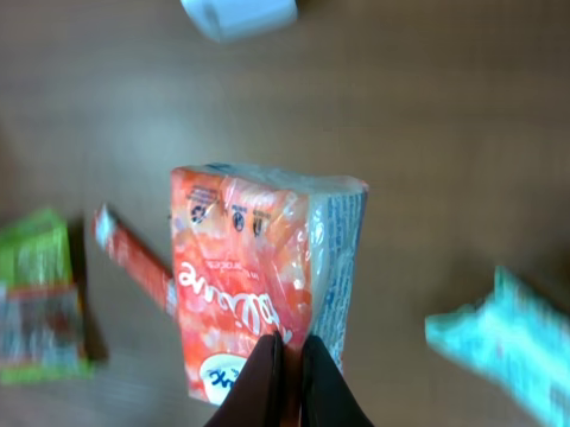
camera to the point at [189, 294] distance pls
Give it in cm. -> 11.1 centimetres
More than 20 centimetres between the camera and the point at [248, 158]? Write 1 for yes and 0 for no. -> 1
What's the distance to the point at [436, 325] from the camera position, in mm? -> 307 millimetres
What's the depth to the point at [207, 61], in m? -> 0.370 metres
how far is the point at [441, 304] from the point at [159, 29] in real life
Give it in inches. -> 14.5 inches
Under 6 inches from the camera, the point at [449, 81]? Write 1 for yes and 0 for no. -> 0
